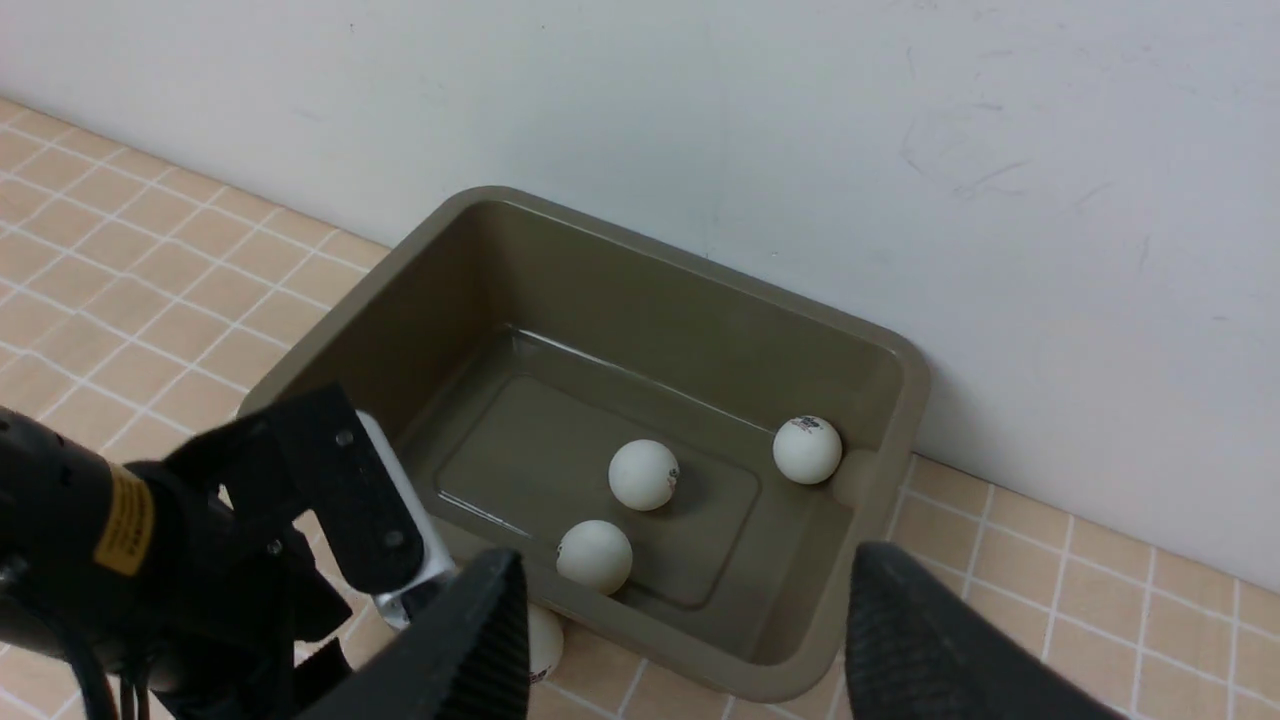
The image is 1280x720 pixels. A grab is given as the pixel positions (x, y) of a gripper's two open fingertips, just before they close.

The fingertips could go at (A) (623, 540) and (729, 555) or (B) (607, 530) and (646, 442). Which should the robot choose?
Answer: B

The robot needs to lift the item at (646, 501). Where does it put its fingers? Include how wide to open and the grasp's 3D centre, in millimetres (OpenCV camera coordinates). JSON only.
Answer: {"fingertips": [[589, 483], [691, 495]], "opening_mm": 59, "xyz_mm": [-11, 66, 524]}

